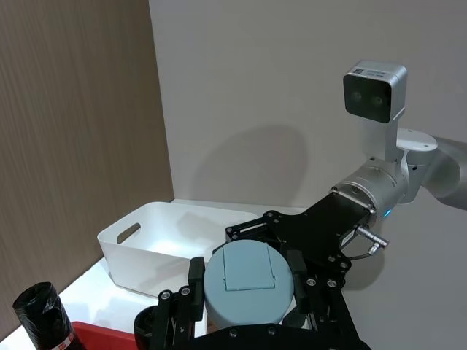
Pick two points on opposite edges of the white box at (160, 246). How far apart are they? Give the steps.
Physical span ≈ 26.6 cm
Edges: (112, 278), (219, 209)
Apparent span = sqrt((219 - 112)^2 + (278 - 209)^2) = 127 px
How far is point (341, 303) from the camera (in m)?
0.14
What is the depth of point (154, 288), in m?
0.55
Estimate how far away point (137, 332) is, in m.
0.28
